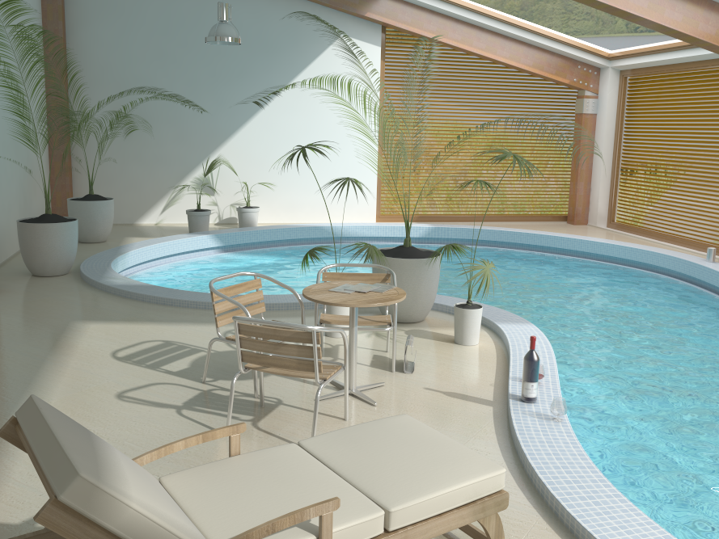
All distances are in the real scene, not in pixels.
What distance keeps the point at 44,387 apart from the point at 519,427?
10.5 feet

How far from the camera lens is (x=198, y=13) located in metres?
12.3

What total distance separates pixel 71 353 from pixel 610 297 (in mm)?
6516

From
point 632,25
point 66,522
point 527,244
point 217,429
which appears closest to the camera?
point 66,522

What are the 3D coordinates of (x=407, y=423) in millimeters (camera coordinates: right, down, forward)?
(227, 734, 3423)

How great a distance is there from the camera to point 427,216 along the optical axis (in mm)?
14071

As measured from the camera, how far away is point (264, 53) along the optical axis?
1263cm

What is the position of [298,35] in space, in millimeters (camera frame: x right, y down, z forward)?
(-1080, -4163, 12697)

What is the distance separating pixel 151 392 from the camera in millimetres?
4917

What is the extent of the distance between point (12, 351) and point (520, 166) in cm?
425

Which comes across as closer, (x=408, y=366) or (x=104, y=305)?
(x=408, y=366)

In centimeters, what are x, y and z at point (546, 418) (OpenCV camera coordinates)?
(115, 92, 442)

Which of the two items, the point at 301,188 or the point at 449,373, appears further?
the point at 301,188

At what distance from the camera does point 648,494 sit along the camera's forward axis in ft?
13.8

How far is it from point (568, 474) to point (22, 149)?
357 inches

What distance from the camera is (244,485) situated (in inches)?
110

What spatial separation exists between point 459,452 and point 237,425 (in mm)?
963

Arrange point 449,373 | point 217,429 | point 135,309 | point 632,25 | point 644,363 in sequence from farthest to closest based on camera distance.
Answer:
1. point 632,25
2. point 135,309
3. point 644,363
4. point 449,373
5. point 217,429

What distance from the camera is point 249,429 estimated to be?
4.36 meters

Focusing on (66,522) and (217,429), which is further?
(217,429)

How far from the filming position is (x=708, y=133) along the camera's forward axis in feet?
37.8

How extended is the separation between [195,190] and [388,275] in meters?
7.95

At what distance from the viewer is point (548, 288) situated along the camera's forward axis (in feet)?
31.7
